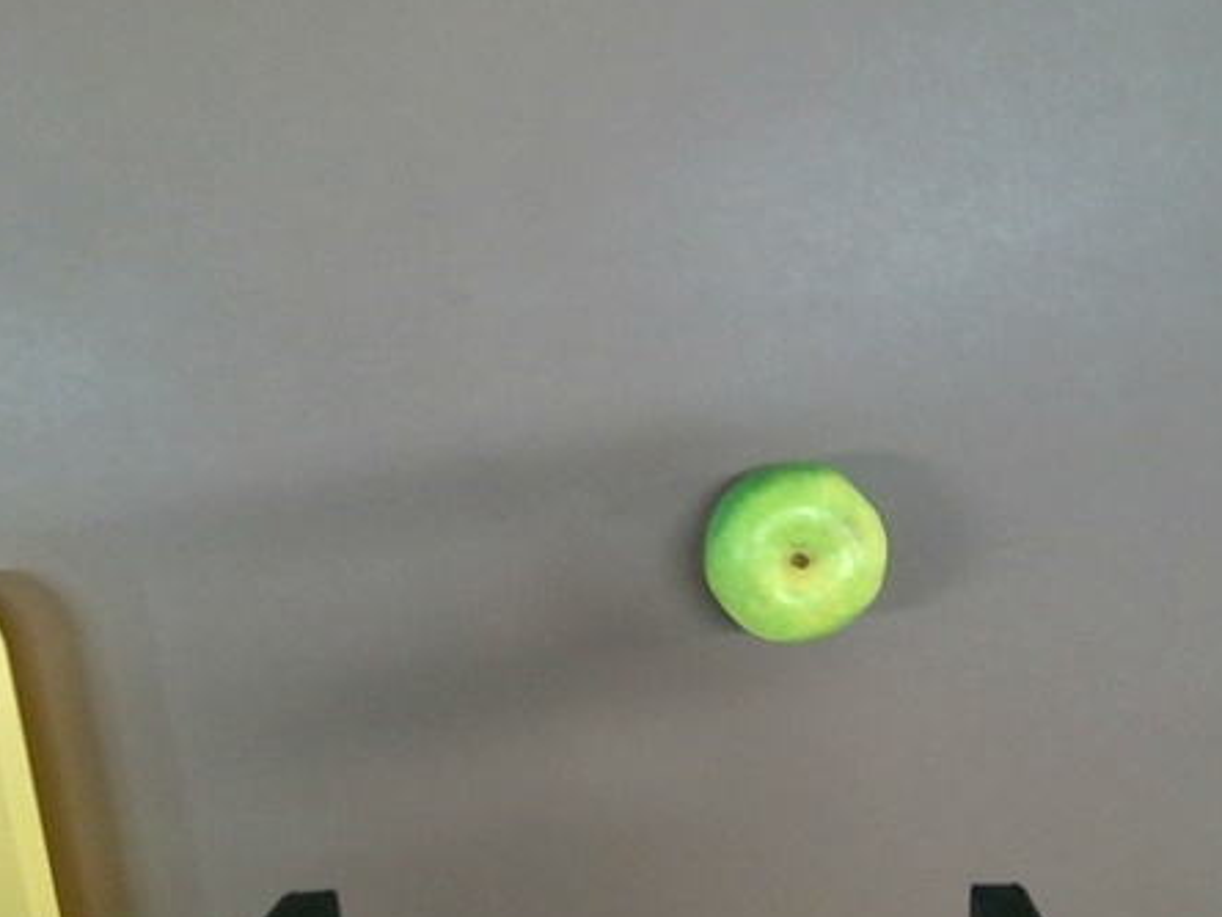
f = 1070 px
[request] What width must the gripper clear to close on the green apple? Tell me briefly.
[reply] Best guess: 3.1 inches.
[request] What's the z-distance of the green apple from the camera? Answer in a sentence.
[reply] The camera is 18.2 inches from the green apple.
